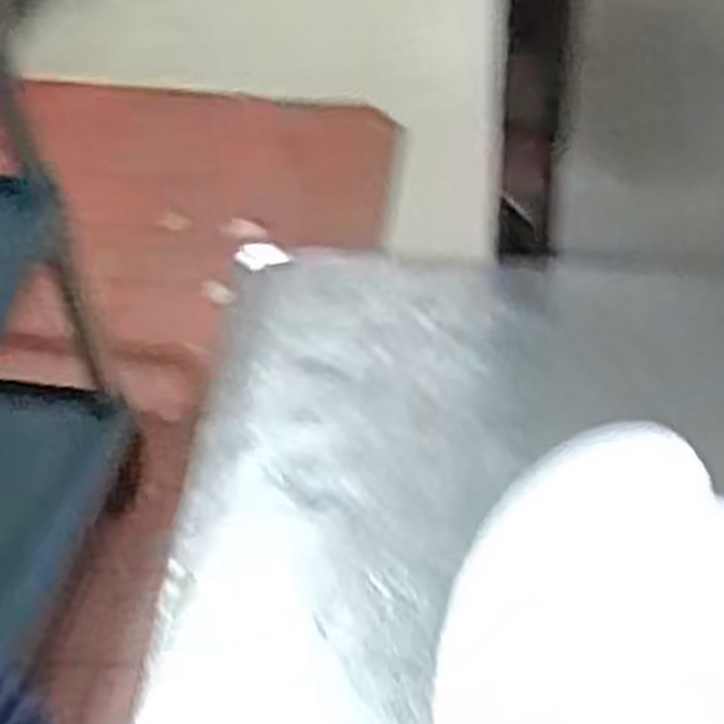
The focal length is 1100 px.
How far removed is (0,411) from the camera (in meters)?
1.622

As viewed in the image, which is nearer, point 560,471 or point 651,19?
point 560,471

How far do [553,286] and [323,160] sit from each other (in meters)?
1.538

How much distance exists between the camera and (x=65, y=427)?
5.415 feet

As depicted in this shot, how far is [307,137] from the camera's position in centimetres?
242.3

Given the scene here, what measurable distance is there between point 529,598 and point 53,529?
121.9cm

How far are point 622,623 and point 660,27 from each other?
0.633 meters

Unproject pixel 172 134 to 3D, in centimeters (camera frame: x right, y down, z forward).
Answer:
(-37.0, -45.2, 237.8)

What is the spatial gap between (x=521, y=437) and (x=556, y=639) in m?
0.219

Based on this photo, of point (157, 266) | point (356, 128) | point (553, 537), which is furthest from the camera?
point (356, 128)

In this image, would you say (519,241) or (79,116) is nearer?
(519,241)

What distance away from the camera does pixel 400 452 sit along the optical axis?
747mm

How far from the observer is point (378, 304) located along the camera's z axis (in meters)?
0.862

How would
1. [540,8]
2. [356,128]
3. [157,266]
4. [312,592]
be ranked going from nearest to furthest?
1. [312,592]
2. [540,8]
3. [157,266]
4. [356,128]

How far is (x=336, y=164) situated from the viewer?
2355 mm

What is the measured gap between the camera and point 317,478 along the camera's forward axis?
2.400 ft

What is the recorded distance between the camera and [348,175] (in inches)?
91.28

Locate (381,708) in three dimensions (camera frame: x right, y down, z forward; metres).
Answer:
(0.011, 0.197, 0.614)

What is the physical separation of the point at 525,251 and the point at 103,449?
0.960 meters

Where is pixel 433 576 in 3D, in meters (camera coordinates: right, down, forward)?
(0.044, 0.132, 0.668)

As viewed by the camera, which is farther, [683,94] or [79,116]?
[79,116]

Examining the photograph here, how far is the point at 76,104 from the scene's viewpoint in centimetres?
240.8

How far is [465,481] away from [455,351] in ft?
0.420
